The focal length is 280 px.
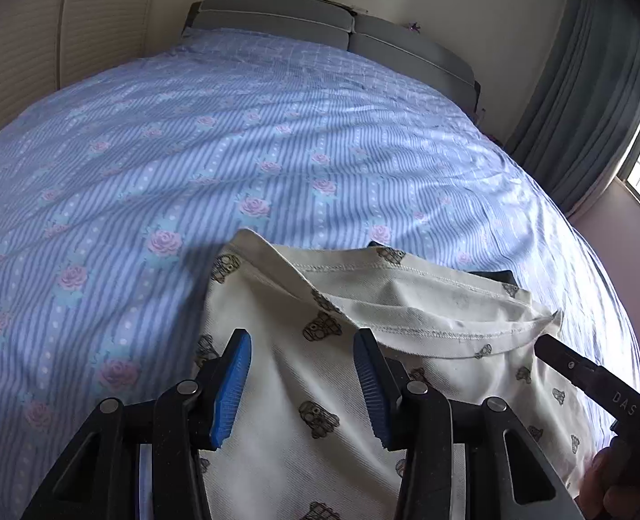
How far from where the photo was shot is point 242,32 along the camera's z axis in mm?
987

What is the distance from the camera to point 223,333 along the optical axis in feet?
0.433

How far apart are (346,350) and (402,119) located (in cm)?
57.9

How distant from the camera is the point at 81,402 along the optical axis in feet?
0.282

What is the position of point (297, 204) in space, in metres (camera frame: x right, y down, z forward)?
(-0.017, -0.043, 0.214)

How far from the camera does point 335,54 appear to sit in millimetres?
985

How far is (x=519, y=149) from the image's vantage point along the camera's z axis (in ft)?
5.569

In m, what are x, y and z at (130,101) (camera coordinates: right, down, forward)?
(-0.288, -0.250, 0.301)

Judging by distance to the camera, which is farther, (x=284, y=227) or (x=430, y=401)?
(x=284, y=227)

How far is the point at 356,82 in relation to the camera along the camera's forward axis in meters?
0.788

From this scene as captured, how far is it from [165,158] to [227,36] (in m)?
1.228

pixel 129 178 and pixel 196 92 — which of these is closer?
pixel 129 178

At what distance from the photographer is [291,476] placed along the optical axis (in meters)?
0.102

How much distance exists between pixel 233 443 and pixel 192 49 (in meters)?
1.291

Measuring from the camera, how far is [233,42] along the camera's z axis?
88.7 cm

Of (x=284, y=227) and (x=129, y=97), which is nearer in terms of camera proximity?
(x=284, y=227)

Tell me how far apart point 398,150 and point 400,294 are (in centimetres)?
30.3

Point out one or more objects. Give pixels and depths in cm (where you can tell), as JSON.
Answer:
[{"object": "grey headboard", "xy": [306, 18]}, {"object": "black collar", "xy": [492, 275]}, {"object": "cream garment", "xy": [396, 311], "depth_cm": 15.7}]
